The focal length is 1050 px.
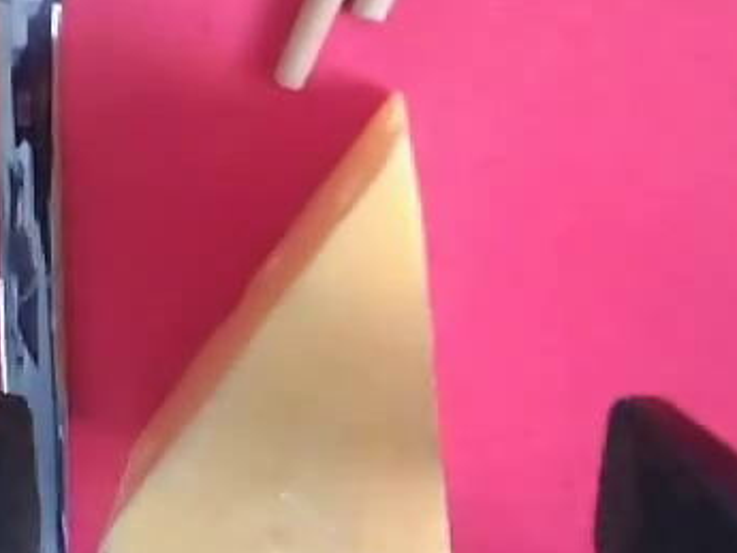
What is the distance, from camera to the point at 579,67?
153mm

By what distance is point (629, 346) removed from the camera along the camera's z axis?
0.172m

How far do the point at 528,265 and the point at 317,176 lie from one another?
3.6cm

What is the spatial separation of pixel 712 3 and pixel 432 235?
5.2cm

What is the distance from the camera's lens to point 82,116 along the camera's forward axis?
152 millimetres

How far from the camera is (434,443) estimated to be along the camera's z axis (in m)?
0.141

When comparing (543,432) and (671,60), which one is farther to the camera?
(543,432)

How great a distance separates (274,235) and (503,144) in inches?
1.47

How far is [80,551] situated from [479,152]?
9.6cm

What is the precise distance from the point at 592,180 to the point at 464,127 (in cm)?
2.1

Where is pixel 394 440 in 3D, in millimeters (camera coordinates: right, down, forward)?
(3, 21, 141)

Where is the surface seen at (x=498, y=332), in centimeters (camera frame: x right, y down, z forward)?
(2.1, 0.9, 17.0)

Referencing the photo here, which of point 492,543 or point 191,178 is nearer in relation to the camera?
point 191,178

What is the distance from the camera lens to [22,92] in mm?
148

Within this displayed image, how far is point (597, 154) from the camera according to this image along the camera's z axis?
0.159m

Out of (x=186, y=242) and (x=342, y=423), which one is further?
(x=186, y=242)

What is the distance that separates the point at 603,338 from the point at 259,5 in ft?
0.247

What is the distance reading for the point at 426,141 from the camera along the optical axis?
15.7 centimetres

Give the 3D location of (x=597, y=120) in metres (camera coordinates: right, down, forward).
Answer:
(0.034, -0.023, 0.157)

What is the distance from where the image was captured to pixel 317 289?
0.435 feet

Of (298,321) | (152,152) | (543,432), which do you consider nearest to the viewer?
(298,321)

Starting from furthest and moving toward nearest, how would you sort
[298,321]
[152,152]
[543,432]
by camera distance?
[543,432], [152,152], [298,321]

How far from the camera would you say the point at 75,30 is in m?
0.147
